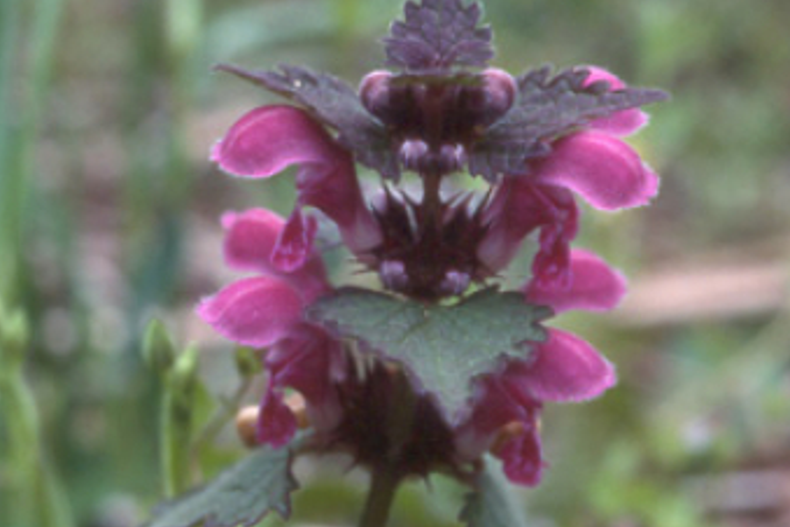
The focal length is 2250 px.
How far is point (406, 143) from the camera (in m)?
0.323
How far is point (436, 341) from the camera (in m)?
0.303
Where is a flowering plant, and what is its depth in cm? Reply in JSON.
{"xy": [399, 399], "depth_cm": 34.3}
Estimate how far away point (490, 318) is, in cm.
31.0
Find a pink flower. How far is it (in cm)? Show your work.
Position in the image: (278, 322)
Opposite edges: (245, 211), (313, 423)
Apparent span = sqrt((313 - 245)^2 + (423 - 211)^2) = 223 px
Real span ≈ 3.4 cm
Depth = focal length * real span / apparent span = 2250 * 3.4 / 223 = 34.3 cm
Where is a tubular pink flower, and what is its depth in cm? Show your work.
Position in the image: (311, 162)
Opposite edges: (238, 120), (378, 232)
Apparent span = sqrt((378 - 238)^2 + (232 - 120)^2) = 179 px
Real span ≈ 2.7 cm
Depth = focal length * real span / apparent span = 2250 * 2.7 / 179 = 33.9 cm
